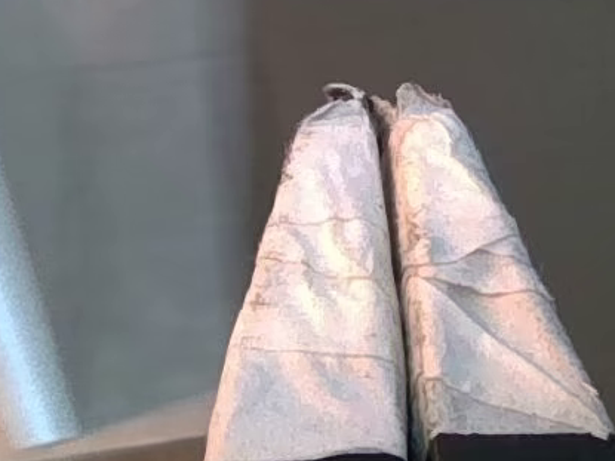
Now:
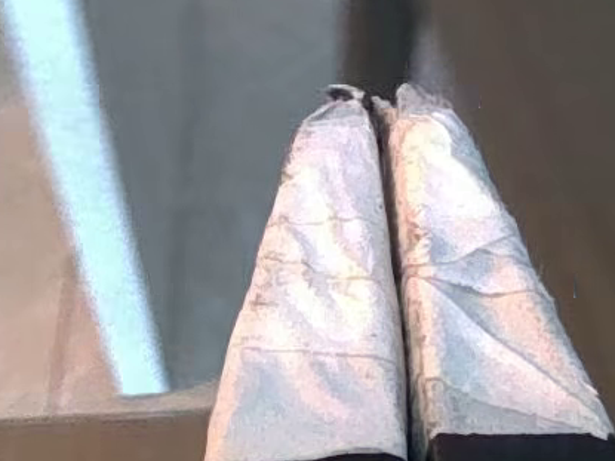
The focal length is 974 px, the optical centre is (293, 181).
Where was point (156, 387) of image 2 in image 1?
[64, 433]
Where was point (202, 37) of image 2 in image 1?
[81, 110]
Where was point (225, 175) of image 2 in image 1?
[112, 235]
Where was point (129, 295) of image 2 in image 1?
[23, 345]
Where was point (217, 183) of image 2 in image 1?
[104, 242]
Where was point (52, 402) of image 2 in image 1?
out of view
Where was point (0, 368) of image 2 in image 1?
out of view
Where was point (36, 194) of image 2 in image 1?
out of view
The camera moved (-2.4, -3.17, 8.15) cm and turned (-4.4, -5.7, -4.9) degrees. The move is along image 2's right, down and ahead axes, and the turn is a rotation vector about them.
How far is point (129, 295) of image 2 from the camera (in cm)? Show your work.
Match in image 1: (23, 345)
Lens distortion: small
Corrected for the turn = (23, 345) rotated by (4.4, 5.7, 4.9) degrees = (117, 247)
Parallax in y = 247 - 295 = -48 px
Pixels from centre = 247 - 181 = 66 px
Depth = (focal length * move down - pixels from centre * move ahead) / parallax = (974 * (-3.17) - 66 * 8.15) / (-48) = (-3087.58 - 537.9) / (-48) = -3625.48 / (-48) = 75.5 cm
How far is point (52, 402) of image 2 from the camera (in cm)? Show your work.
Match in image 1: out of view, so can't triangulate
Depth: about 86.8 cm
